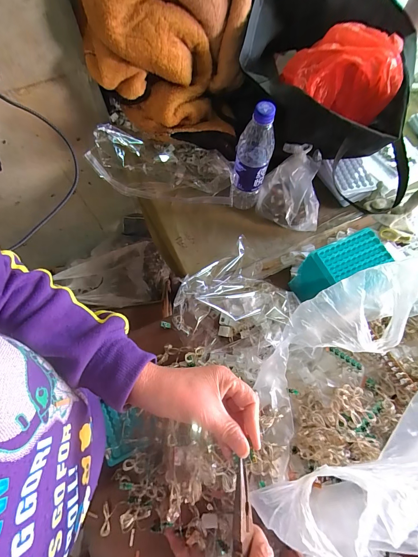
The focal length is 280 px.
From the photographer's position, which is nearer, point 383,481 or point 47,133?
point 383,481

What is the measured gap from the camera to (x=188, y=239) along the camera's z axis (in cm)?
60.4

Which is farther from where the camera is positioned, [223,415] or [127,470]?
[127,470]

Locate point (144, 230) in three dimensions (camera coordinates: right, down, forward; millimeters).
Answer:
(-238, -175, 1021)

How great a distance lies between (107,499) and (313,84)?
2.713 ft

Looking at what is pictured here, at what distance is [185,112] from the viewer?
58.4cm

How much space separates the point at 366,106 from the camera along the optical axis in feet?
1.931

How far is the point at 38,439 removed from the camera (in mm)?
203

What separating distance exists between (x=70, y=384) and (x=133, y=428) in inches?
9.80

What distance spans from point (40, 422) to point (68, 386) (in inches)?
2.41

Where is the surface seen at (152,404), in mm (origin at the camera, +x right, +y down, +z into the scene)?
(-53, 119, 262)

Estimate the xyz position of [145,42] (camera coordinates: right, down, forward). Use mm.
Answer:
(-110, -412, 485)

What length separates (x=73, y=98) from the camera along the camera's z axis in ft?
1.948

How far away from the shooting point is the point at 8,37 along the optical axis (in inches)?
18.03

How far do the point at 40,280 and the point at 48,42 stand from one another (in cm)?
48.4

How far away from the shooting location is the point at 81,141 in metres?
0.684

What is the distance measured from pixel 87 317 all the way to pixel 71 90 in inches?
21.29

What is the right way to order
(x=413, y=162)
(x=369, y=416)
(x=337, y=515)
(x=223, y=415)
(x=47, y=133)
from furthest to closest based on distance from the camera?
1. (x=413, y=162)
2. (x=47, y=133)
3. (x=369, y=416)
4. (x=337, y=515)
5. (x=223, y=415)

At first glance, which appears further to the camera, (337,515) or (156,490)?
(156,490)

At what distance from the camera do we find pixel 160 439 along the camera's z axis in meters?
0.453

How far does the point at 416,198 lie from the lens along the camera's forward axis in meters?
0.627

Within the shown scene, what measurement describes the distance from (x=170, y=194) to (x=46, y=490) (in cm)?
45.6

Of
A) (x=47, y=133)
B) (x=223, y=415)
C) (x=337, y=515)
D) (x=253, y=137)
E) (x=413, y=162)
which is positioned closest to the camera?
(x=223, y=415)
